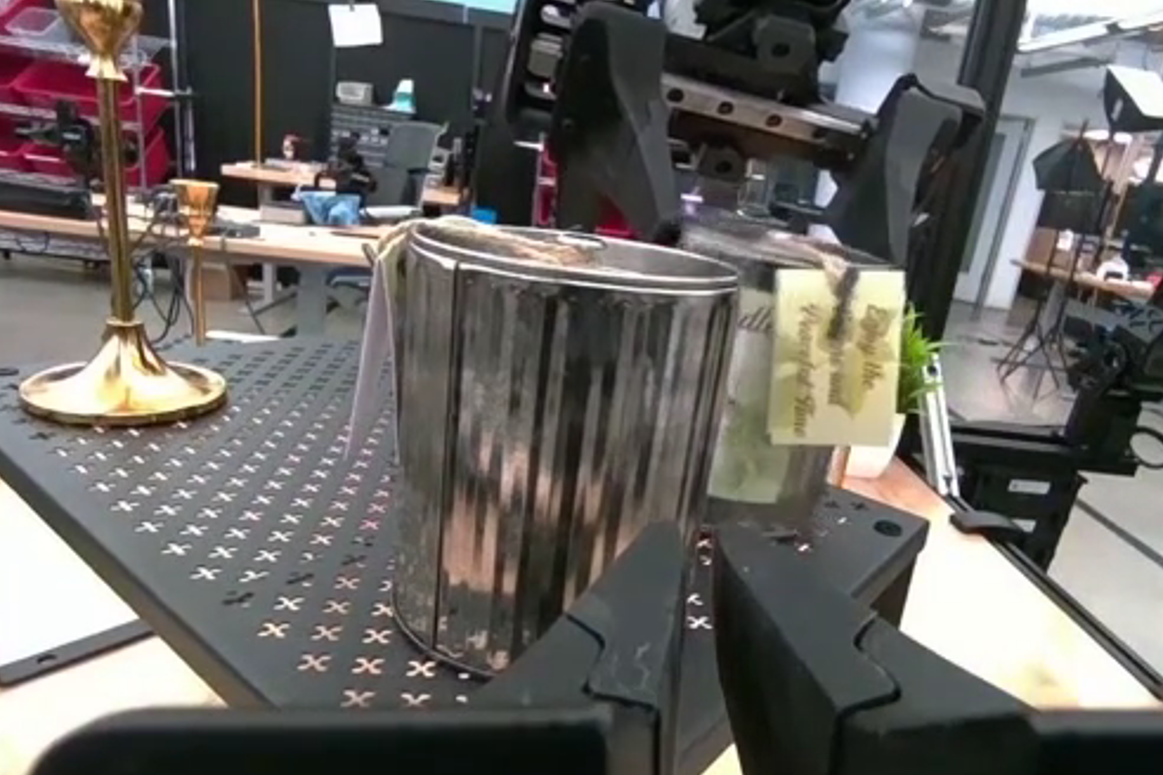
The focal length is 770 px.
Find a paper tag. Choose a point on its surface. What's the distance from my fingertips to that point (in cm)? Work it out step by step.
Where the fingertips would meet: at (701, 563), depth ≈ 11.0 cm
Paper tag: at (830, 374), depth ≈ 21.5 cm
Forward = object depth − fingertip depth = 21.5 − 11.0 = 10.5 cm
Right of the fingertips ≈ 4.6 cm
Down from the fingertips ≈ -3.5 cm
Total distance = √(forward² + right² + down²) = √(10.5² + 4.6² + (-3.5)²) = 12.0 cm
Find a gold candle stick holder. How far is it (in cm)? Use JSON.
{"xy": [128, 388], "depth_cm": 27.4}
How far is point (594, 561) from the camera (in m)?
0.16
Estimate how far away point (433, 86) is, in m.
3.96
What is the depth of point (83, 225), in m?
1.86
